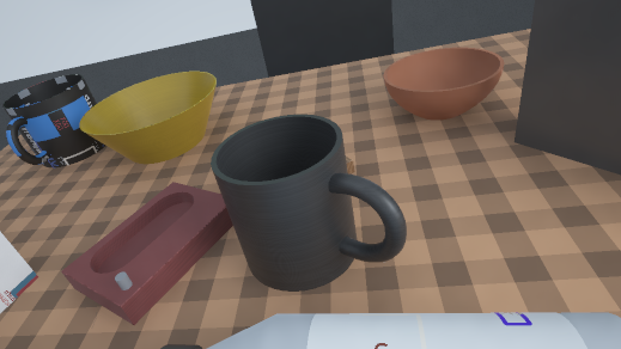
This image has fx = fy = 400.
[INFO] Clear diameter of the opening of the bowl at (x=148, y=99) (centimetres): 13.8
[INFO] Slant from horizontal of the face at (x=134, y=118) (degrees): 60
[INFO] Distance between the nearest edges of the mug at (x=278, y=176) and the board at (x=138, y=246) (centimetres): 2.4
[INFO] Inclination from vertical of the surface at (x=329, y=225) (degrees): 0
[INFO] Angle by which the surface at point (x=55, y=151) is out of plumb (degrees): 2
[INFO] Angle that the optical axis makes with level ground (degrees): 33
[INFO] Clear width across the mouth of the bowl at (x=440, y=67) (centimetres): 8.6
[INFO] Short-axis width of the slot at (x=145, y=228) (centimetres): 3.4
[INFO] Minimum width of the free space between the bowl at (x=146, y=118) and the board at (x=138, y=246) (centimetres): 5.9
